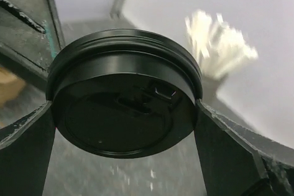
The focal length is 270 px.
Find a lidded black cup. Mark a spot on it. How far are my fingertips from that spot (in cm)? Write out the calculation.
Where the fingertips would meet: at (124, 108), depth ≈ 15.0 cm
Lidded black cup: at (123, 83), depth ≈ 12.4 cm
Forward = object depth − fingertip depth = 12.4 − 15.0 = -2.6 cm
Right of the fingertips ≈ 0.0 cm
Down from the fingertips ≈ -1.4 cm
Total distance = √(forward² + right² + down²) = √((-2.6)² + 0.0² + (-1.4)²) = 3.0 cm
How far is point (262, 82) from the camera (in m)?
0.69
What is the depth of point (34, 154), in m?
0.11
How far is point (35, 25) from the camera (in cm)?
16.2
